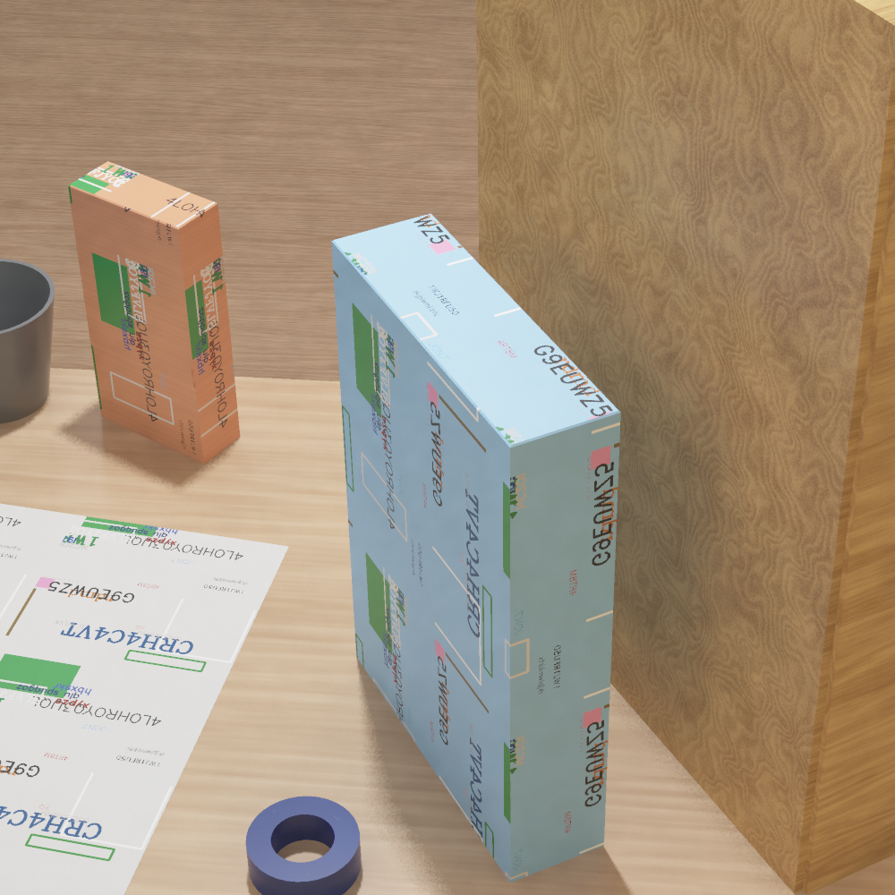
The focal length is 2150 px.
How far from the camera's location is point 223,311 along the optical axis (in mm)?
1308

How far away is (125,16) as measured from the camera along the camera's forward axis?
10.942 feet

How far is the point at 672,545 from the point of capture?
3.499ft

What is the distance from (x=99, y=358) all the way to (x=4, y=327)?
0.099 m

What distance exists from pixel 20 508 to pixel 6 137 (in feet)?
5.978

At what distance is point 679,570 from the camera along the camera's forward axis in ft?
3.503

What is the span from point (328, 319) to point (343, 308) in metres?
1.612

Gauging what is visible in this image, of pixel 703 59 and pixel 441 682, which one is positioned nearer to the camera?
pixel 703 59

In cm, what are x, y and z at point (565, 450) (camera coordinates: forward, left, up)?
(92.1, -5.1, -0.1)

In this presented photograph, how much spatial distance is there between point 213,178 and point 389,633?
188.2 centimetres

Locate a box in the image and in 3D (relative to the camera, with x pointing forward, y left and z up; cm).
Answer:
(479, 538), at (97.1, -1.4, -4.1)

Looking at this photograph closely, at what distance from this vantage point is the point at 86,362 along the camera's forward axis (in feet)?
8.505

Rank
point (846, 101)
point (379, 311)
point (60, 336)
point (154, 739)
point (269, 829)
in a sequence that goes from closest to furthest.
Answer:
point (846, 101) → point (379, 311) → point (269, 829) → point (154, 739) → point (60, 336)

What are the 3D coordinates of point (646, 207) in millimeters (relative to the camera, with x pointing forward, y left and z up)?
(985, -91, 110)

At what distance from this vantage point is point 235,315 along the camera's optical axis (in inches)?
105.04

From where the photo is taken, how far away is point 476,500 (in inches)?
37.80

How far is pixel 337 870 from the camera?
1.057 meters

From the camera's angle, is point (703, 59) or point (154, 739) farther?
point (154, 739)
